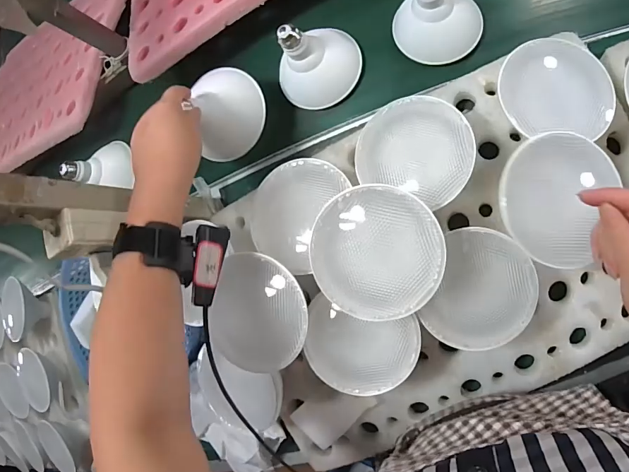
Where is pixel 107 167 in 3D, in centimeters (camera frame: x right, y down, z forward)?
(-34.0, -10.3, 63.7)

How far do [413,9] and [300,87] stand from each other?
16.8 cm

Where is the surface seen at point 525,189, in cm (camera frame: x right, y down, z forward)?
(17.7, -3.9, 33.4)

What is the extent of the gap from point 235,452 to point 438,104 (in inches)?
20.92

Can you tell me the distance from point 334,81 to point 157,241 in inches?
12.15

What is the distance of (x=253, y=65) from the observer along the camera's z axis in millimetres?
581

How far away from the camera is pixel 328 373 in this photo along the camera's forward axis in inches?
16.70

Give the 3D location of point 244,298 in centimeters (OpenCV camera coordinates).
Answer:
(-7.3, 6.3, 43.9)

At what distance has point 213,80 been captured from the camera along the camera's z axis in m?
0.494

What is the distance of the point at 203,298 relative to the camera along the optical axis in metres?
0.366

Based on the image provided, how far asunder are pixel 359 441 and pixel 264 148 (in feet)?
1.327

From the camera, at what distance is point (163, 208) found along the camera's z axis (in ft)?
1.108

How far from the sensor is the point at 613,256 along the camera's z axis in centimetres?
25.9

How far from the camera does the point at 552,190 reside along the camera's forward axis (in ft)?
1.102

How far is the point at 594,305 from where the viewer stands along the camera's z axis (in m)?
0.408

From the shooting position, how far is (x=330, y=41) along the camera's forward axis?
1.661ft
